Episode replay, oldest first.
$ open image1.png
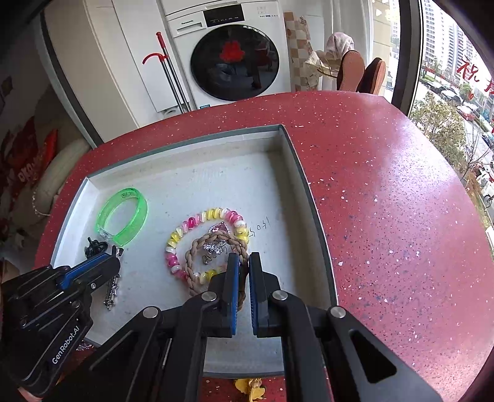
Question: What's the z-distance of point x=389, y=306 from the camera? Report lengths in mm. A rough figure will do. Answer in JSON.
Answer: {"answer_mm": 100}

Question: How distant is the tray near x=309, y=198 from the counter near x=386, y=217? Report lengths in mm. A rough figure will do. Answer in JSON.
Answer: {"answer_mm": 91}

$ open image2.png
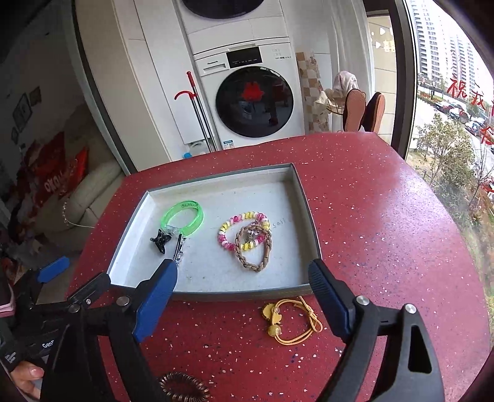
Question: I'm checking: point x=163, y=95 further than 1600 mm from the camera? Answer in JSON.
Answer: {"answer": false}

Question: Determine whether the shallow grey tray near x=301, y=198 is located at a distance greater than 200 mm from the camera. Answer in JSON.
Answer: {"answer": true}

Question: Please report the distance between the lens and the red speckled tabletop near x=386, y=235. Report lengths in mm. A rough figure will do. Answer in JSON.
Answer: {"answer_mm": 206}

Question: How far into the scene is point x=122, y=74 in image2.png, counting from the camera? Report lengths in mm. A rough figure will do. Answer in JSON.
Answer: {"answer_mm": 648}

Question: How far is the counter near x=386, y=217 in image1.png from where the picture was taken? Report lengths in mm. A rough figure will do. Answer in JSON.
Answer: {"answer_mm": 142}

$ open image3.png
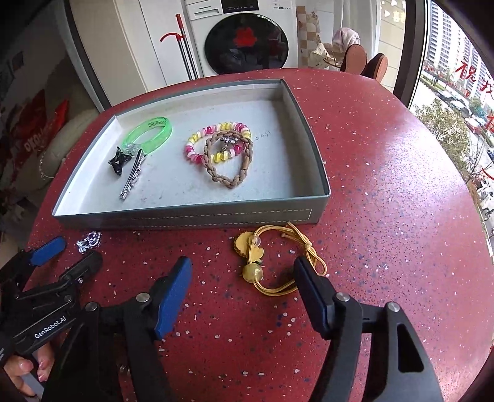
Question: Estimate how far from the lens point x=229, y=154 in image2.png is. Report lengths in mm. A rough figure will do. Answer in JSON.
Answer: {"answer_mm": 452}

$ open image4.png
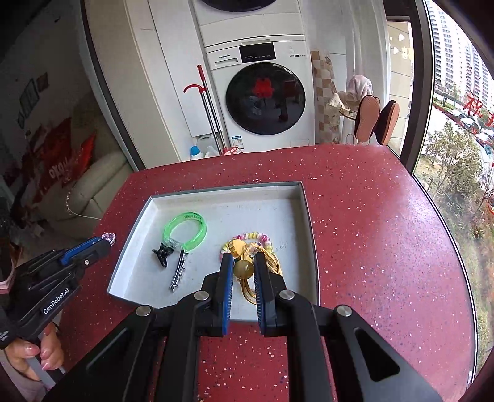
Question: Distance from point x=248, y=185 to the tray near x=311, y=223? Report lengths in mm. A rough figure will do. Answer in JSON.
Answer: {"answer_mm": 126}

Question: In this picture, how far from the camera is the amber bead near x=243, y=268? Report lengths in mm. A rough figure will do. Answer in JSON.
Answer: {"answer_mm": 115}

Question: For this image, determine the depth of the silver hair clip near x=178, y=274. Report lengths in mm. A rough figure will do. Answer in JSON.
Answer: {"answer_mm": 253}

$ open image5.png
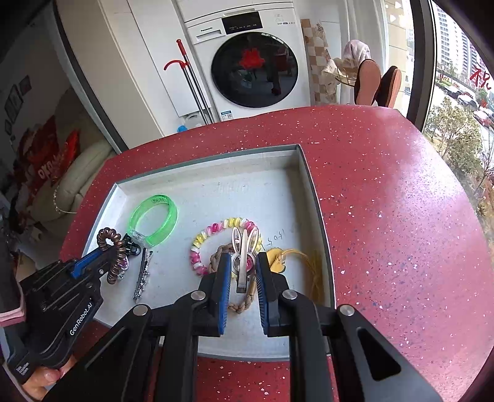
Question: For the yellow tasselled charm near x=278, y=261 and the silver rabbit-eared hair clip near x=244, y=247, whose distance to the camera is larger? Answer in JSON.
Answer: {"answer": "yellow tasselled charm"}

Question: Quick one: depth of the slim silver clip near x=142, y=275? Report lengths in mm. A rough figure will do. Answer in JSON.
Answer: {"answer_mm": 181}

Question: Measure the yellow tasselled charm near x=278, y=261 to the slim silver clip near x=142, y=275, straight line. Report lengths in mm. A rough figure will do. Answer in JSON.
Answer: {"answer_mm": 146}

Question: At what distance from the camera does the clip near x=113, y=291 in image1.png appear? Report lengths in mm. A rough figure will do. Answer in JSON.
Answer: {"answer_mm": 139}

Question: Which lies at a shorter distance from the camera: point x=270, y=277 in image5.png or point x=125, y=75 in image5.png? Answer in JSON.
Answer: {"answer": "point x=270, y=277 in image5.png"}

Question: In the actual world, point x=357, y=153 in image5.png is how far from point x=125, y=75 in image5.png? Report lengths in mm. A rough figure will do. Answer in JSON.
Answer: {"answer_mm": 988}

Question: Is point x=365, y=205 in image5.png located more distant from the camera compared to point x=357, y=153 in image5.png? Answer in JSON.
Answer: {"answer": false}

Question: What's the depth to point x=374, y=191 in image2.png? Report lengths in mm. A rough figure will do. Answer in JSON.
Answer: {"answer_mm": 266}

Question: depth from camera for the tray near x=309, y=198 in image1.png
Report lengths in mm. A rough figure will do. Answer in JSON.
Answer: {"answer_mm": 130}

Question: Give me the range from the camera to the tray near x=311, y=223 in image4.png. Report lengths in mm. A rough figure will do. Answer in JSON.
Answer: {"answer_mm": 237}

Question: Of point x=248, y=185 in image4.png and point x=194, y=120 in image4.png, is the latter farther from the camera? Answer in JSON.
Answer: {"answer": true}

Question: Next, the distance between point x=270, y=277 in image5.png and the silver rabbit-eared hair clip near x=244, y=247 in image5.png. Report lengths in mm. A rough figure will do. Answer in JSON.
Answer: {"answer_mm": 47}

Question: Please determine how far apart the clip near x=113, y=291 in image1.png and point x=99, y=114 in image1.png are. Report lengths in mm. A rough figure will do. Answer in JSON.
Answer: {"answer_mm": 1009}

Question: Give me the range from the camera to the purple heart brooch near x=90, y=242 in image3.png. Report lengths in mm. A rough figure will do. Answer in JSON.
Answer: {"answer_mm": 153}

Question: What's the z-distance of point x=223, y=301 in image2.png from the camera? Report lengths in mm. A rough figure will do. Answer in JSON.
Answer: {"answer_mm": 205}

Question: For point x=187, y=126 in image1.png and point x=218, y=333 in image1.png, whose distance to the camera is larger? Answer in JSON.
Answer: {"answer": "point x=187, y=126 in image1.png"}

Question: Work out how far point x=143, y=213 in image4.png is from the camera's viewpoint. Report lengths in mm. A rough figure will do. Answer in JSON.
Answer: {"answer_mm": 333}

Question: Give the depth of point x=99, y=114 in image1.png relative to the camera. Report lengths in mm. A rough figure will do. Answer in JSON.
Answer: {"answer_mm": 686}

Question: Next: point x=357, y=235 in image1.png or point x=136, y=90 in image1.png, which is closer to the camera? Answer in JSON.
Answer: {"answer": "point x=357, y=235 in image1.png"}

